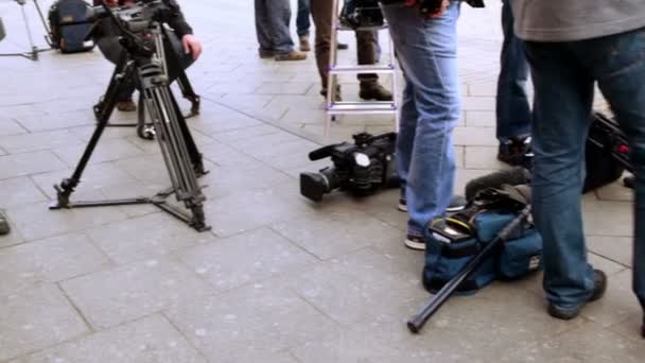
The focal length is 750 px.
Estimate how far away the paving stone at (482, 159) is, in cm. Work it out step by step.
Opposite edges: (464, 165), (506, 165)
Real size ≈ 25.9 cm
Apparent size = 506 - 464 = 42 px
Distance from the camera = focal length · real size / apparent size = 750 · 25.9 / 42 = 462.5 cm
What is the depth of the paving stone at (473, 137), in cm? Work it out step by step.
Opposite edges: (454, 137), (495, 137)
Real size ≈ 27.7 cm
Apparent size = 495 - 454 = 41 px
Distance from the camera = focal length · real size / apparent size = 750 · 27.7 / 41 = 506.7 cm
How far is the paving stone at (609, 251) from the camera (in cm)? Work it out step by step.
Opposite edges: (588, 250), (632, 250)
Real size ≈ 19.9 cm
Apparent size = 632 - 588 = 44 px
Distance from the camera = focal length · real size / apparent size = 750 · 19.9 / 44 = 339.2 cm
